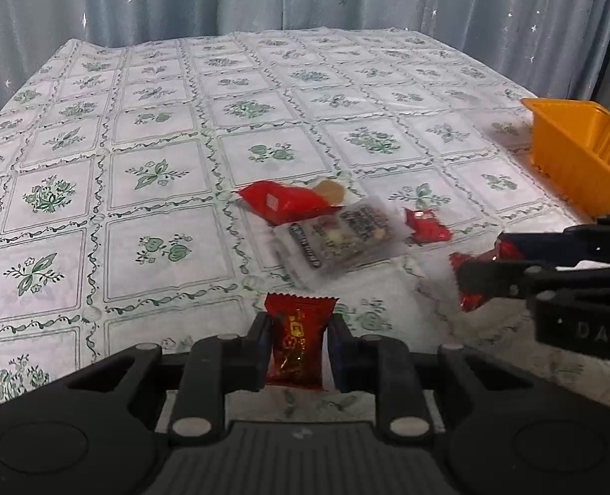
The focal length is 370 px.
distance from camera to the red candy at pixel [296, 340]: 0.147 metres.
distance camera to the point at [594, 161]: 0.260 metres.
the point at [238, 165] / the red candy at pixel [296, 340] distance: 0.195 metres.
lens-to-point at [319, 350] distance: 0.145 metres.
